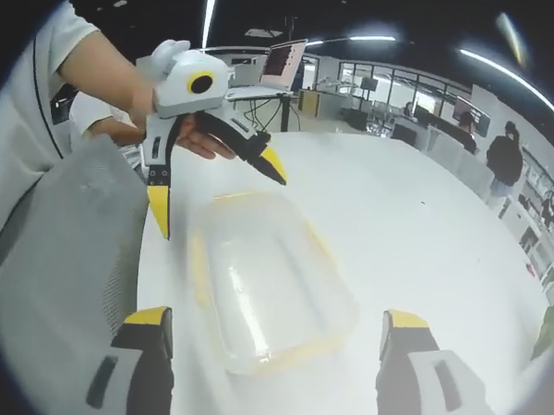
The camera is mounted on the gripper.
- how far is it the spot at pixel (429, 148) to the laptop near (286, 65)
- 165.4 centimeters
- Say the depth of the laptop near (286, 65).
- 63.2 centimeters
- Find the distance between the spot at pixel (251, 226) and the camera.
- 28.6 centimeters
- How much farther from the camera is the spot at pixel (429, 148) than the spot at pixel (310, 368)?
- 127.6 centimeters
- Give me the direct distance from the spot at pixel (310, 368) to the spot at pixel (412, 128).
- 430.1 centimeters
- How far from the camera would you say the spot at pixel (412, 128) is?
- 298.7 centimeters
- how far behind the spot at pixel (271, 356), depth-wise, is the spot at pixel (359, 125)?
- 406.3 centimeters
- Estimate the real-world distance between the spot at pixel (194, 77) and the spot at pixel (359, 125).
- 496.7 centimeters
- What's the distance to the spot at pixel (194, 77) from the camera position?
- 14.3 centimeters
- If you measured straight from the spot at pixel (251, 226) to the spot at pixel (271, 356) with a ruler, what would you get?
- 18.4 centimeters
